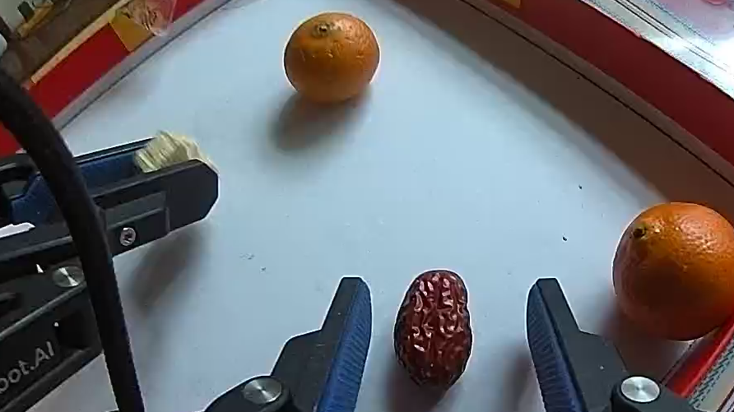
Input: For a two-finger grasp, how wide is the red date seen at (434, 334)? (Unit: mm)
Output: 18
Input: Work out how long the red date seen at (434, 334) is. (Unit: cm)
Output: 2.8
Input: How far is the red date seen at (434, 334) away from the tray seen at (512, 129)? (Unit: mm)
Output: 78
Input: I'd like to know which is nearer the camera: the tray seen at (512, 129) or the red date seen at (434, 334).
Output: red date
